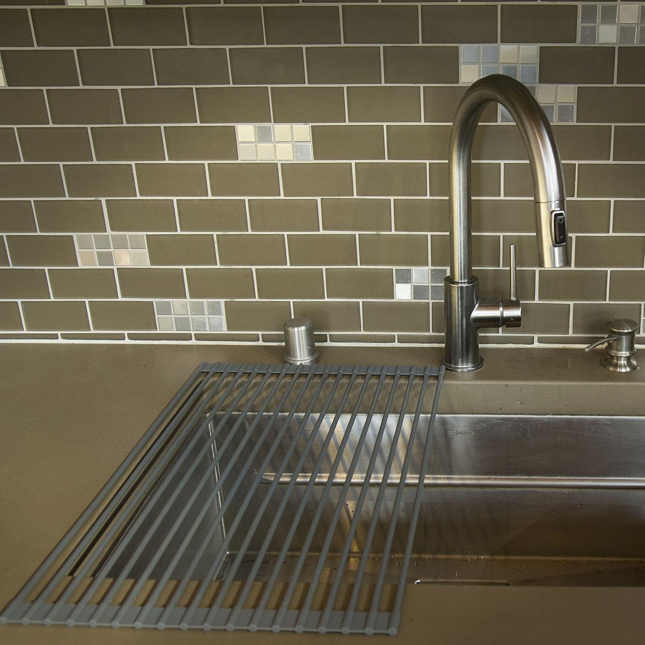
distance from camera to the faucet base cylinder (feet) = 5
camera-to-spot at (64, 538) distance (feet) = 5
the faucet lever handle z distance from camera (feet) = 6
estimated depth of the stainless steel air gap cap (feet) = 6
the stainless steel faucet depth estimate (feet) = 5
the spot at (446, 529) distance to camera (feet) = 6
